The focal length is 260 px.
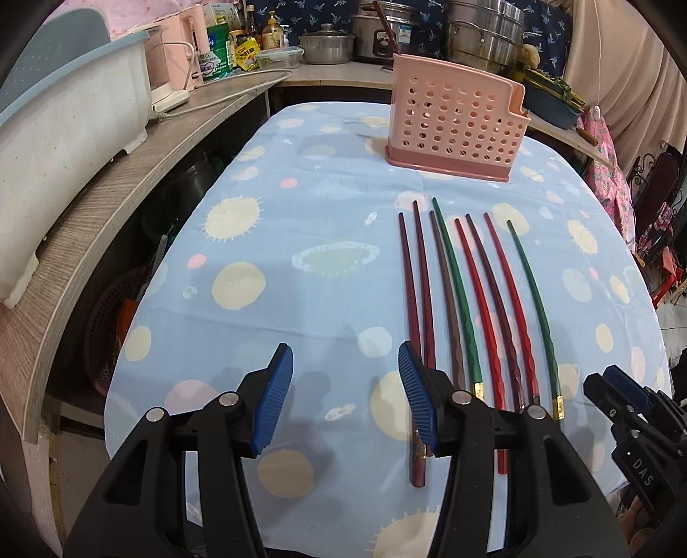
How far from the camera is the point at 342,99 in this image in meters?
0.56

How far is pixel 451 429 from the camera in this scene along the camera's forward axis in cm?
6.5

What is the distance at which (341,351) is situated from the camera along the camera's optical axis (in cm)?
18.1

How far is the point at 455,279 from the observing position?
0.706ft

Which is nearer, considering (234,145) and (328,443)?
(328,443)

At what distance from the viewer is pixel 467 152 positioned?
289 millimetres

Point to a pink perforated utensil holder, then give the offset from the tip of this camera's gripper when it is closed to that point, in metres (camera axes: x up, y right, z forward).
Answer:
(457, 125), offset (0.221, 0.137, 0.129)

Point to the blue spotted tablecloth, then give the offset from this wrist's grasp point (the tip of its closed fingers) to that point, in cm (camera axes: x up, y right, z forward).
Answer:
(300, 223), offset (8.8, -4.3, 12.3)

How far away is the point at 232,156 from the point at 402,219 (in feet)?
1.81

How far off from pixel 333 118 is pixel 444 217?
0.30 metres

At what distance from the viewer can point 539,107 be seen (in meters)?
0.53

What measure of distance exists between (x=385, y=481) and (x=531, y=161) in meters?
0.55

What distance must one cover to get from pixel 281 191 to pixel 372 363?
21.2 cm

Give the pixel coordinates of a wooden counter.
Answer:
[99,206]

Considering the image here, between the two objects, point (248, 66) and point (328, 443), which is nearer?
point (328, 443)

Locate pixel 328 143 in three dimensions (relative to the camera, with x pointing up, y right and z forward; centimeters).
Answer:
(20.0, -2.4, 35.6)

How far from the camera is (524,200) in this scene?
292mm

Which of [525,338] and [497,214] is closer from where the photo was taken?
[525,338]

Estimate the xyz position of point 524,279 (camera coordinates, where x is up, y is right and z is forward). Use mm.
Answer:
(-1, 179, 219)

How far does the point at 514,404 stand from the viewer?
152 millimetres
